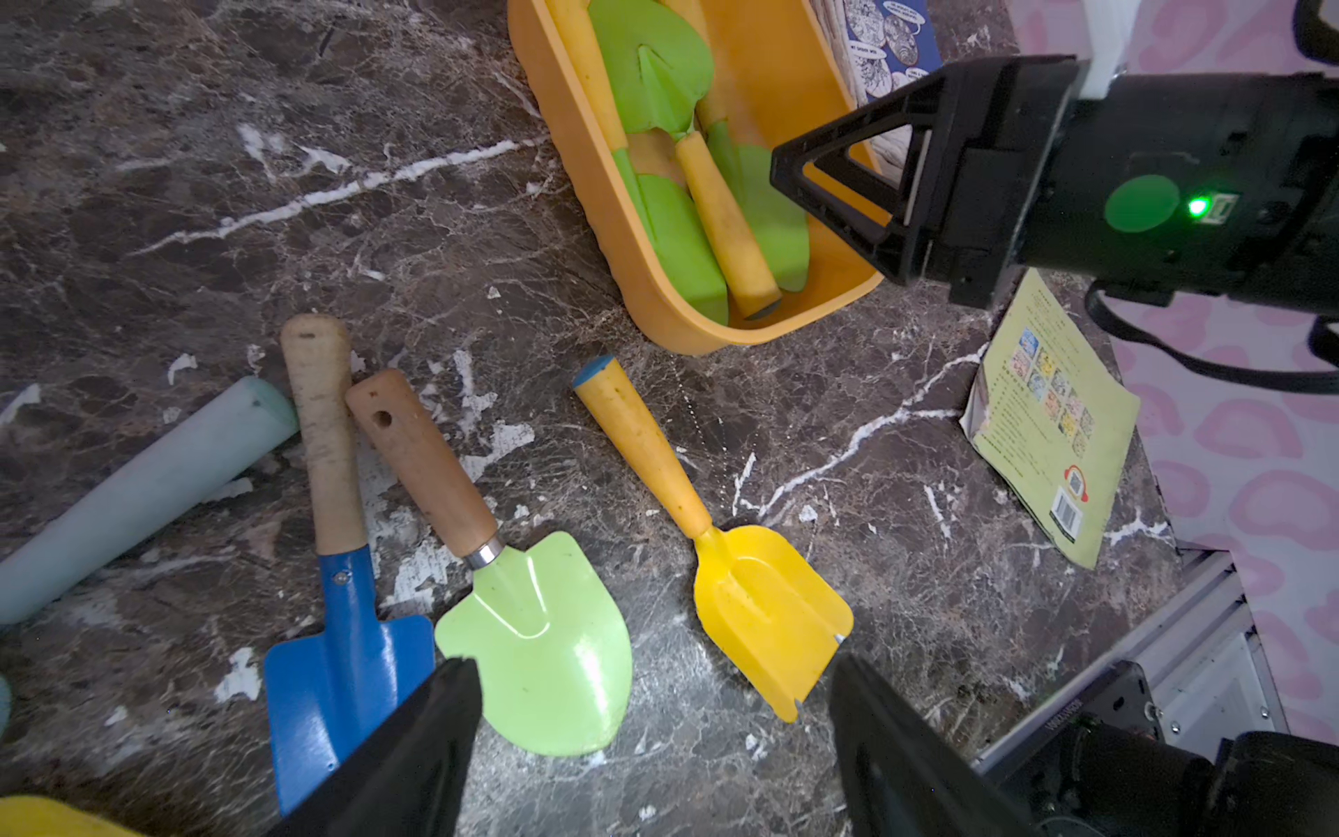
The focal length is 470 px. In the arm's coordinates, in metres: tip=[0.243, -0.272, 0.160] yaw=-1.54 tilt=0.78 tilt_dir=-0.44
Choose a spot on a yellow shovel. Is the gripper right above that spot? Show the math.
Yellow shovel: at (674, 486)
Where the gripper would land: (530, 591)
Gap right in the image: about 0.068 m
Gap up in the image: about 0.047 m
Image right, in the arm's axes = (cos(yaw), sin(yaw)) = (cos(-1.54), sin(-1.54)) = (0.031, -1.000)
Image up, in the arm's axes = (-sin(yaw), cos(yaw)) = (1.000, 0.031)
Move = gap right * image right + gap up * image up = 0.068 * (0.031, -1.000) + 0.047 * (1.000, 0.031) = (0.049, -0.067) m
Goal = tip + move = (0.243, -0.272) + (0.049, -0.067) = (0.292, -0.339) m
Length of the move = sqrt(0.049^2 + (-0.067)^2) = 0.083 m
Lined up (within 0.02 m)? 0.083 >= 0.02, so no
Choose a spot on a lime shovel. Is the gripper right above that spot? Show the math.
Lime shovel: at (535, 636)
Where the gripper would land: (530, 591)
Gap right in the image: about 0.003 m
Gap up in the image: about -0.019 m
Image right, in the arm's axes = (cos(yaw), sin(yaw)) = (cos(-1.54), sin(-1.54)) = (0.031, -1.000)
Image up, in the arm's axes = (-sin(yaw), cos(yaw)) = (1.000, 0.031)
Move = gap right * image right + gap up * image up = 0.003 * (0.031, -1.000) + (-0.019) * (1.000, 0.031) = (-0.019, -0.004) m
Goal = tip + move = (0.243, -0.272) + (-0.019, -0.004) = (0.224, -0.276) m
Length of the move = sqrt((-0.019)^2 + (-0.004)^2) = 0.019 m
Lined up (within 0.02 m)? 0.019 < 0.02, so yes
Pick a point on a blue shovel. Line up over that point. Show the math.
Blue shovel: at (339, 653)
Where the gripper would land: (530, 591)
Gap right in the image: about -0.076 m
Gap up in the image: about -0.019 m
Image right, in the arm's axes = (cos(yaw), sin(yaw)) = (cos(-1.54), sin(-1.54)) = (0.031, -1.000)
Image up, in the arm's axes = (-sin(yaw), cos(yaw)) = (1.000, 0.031)
Move = gap right * image right + gap up * image up = -0.076 * (0.031, -1.000) + (-0.019) * (1.000, 0.031) = (-0.021, 0.075) m
Goal = tip + move = (0.243, -0.272) + (-0.021, 0.075) = (0.222, -0.197) m
Length of the move = sqrt((-0.021)^2 + 0.075^2) = 0.078 m
Lined up before moving (within 0.02 m)? 0.078 >= 0.02, so no
